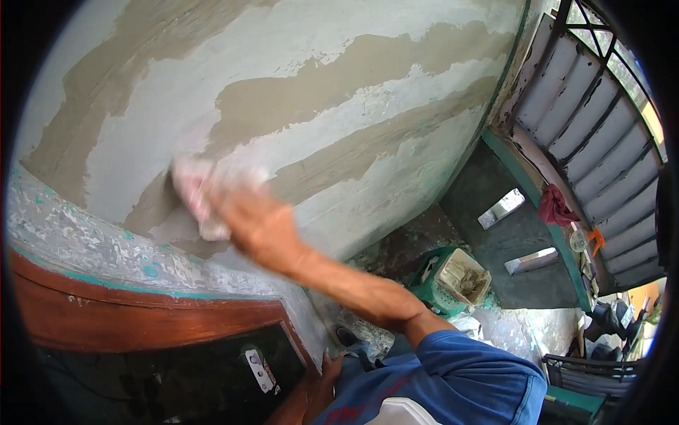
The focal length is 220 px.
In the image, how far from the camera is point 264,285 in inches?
32.49

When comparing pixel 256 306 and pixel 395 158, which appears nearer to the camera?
pixel 395 158

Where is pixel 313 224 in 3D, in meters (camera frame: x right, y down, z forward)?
(-0.090, 0.022, 0.694)

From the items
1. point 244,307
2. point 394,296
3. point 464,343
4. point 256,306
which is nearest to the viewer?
point 464,343

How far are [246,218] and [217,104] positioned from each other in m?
0.154

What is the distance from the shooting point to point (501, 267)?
3.665ft

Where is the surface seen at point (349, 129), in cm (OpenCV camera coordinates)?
(1.7, -17.3, 40.7)

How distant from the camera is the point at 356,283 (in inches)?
12.72

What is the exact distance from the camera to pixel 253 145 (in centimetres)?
31.2

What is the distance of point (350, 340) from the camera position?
1210 mm

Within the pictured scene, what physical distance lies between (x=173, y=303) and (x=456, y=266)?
3.670 ft

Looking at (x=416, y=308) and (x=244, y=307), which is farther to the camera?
(x=244, y=307)

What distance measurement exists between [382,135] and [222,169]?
0.354m

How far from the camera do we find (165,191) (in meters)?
0.266

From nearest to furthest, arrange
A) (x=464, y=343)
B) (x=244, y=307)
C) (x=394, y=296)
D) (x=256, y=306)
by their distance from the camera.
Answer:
(x=464, y=343) < (x=394, y=296) < (x=244, y=307) < (x=256, y=306)

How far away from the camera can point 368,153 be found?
0.514m

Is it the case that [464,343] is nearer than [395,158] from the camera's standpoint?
Yes

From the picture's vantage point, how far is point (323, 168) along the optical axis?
47.1 centimetres

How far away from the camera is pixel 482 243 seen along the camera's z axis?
124.1 centimetres

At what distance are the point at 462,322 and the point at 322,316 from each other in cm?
95.5

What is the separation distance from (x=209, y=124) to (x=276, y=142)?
0.124m

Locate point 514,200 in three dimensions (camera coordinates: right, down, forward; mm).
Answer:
(1151, -110, 1111)

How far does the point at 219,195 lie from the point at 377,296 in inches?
10.81
